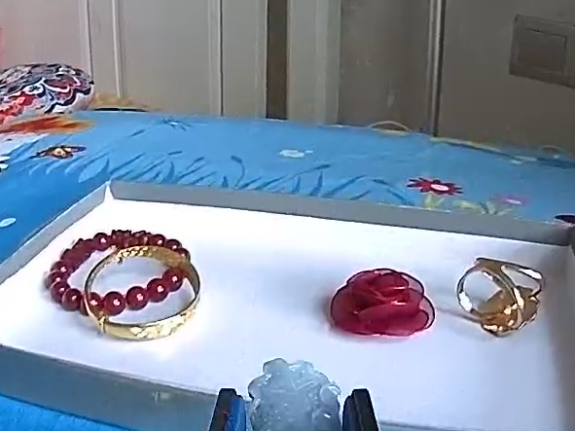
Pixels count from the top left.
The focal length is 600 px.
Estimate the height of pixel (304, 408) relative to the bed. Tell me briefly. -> Its height is 86 millimetres.
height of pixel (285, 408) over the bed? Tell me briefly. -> Its height is 86 millimetres.
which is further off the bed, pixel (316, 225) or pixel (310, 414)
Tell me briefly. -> It's pixel (310, 414).
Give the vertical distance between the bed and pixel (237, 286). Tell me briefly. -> Its height is 0 millimetres.
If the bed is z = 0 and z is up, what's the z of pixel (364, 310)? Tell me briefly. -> It's 19 millimetres up.
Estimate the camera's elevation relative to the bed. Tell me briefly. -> It's 172 millimetres up.
